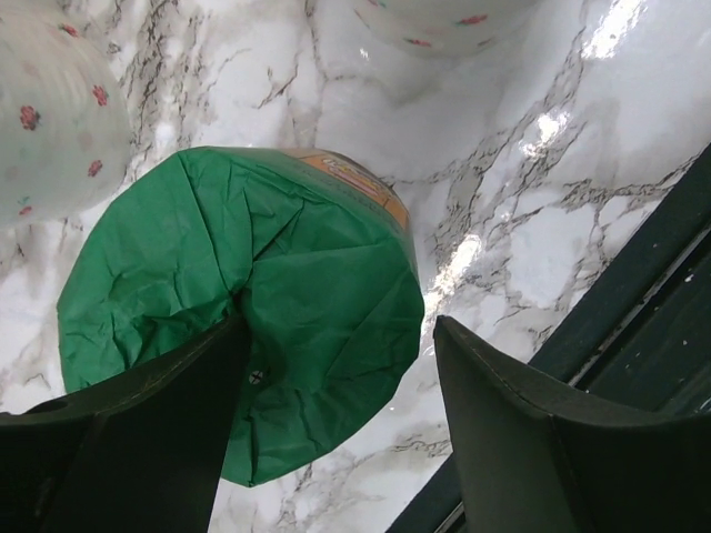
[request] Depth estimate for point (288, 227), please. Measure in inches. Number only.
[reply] 4.8
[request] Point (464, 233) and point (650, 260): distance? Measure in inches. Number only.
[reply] 3.9
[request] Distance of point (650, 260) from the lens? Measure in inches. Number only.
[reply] 8.9
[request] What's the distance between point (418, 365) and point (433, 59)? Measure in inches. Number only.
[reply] 6.4
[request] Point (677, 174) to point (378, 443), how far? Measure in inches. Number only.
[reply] 8.7
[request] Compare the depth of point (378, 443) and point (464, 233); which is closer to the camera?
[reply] point (464, 233)
